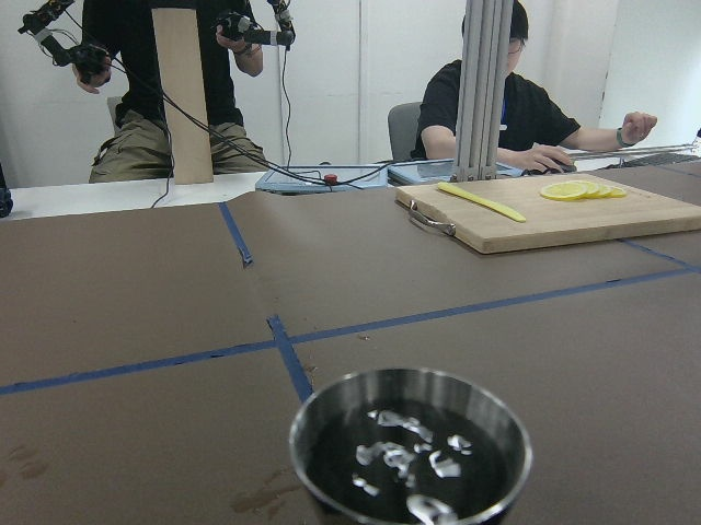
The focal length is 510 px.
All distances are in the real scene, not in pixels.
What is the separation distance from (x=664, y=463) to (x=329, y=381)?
0.19m

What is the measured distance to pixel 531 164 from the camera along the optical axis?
135.2 cm

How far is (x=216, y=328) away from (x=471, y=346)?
189 mm

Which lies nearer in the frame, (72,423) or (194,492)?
(194,492)

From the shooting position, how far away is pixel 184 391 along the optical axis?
0.31 meters

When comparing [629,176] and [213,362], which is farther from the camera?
[629,176]

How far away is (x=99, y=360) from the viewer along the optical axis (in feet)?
1.13

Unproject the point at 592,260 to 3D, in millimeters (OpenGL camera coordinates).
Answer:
(241, 5, -510)

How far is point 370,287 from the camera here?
453 millimetres

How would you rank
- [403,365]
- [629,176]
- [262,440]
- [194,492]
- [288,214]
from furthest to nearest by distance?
[629,176] → [288,214] → [403,365] → [262,440] → [194,492]

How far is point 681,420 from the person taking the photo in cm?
28.6

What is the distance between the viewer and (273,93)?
250.7 centimetres

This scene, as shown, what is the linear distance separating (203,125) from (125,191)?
240mm

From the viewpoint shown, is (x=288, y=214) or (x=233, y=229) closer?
(x=233, y=229)

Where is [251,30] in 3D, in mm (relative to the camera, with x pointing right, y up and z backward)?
(-252, 595, -1285)

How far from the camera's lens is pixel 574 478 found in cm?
24.7

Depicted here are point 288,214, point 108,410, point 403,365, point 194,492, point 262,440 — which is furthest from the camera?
point 288,214

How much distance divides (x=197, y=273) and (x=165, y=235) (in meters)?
0.13

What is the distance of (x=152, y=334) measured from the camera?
1.240ft

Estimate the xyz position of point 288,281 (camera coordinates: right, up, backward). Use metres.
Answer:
(-0.057, -0.015, -0.466)

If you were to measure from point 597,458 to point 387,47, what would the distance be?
2.67 m

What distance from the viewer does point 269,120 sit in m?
2.55

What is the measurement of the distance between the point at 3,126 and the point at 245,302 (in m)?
2.27
